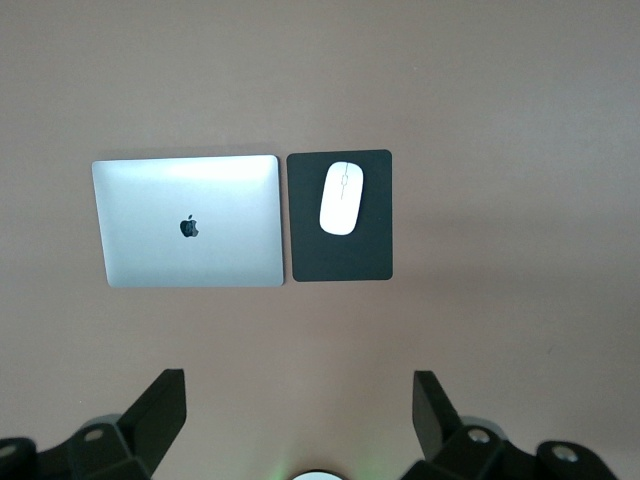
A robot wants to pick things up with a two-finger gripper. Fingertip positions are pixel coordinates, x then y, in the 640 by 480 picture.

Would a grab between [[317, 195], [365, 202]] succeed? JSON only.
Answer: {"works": true}

